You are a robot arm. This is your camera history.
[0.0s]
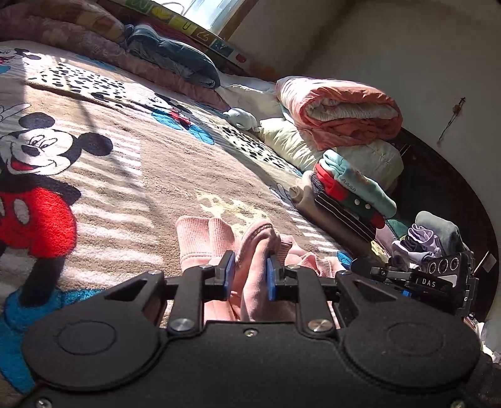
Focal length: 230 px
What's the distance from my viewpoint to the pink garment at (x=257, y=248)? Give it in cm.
14.9
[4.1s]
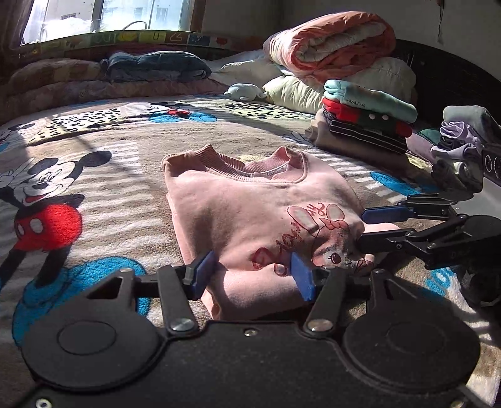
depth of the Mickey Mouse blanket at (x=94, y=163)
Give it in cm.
27.6
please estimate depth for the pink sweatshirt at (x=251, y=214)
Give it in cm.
17.6
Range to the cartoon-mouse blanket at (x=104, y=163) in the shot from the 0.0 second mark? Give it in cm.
23.9
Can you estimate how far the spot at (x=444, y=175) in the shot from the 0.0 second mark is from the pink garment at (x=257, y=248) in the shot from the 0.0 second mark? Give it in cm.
132.2
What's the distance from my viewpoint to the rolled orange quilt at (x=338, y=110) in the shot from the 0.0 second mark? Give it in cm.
93.4
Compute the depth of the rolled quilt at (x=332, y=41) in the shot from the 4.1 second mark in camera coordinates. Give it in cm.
78.2
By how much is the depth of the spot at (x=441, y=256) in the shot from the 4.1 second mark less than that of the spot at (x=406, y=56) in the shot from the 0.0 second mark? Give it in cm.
102.7
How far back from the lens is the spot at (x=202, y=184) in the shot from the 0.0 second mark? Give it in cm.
35.3
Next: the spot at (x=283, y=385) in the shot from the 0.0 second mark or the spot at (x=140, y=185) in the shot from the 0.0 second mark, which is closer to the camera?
spot at (x=283, y=385) in the shot from the 0.0 second mark
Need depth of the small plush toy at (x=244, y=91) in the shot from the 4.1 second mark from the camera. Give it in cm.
96.9
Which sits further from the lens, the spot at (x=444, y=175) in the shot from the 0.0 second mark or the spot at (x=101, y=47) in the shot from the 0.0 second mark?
spot at (x=444, y=175) in the shot from the 0.0 second mark
